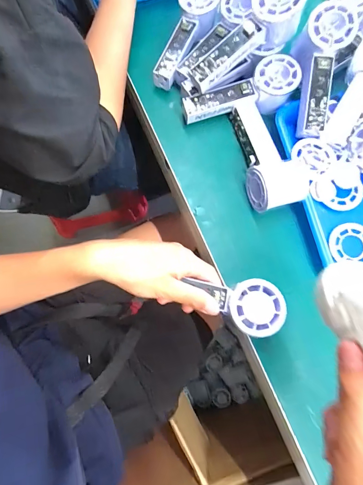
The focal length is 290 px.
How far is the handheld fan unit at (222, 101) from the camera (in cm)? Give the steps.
Edge pixels: (186, 124), (300, 67)
True size: about 17.4 cm
Apparent size = sqrt((300 - 186)^2 + (124 - 67)^2) = 127 px
Depth = focal length * true size / apparent size = 290 * 17.4 / 127 = 39.7 cm
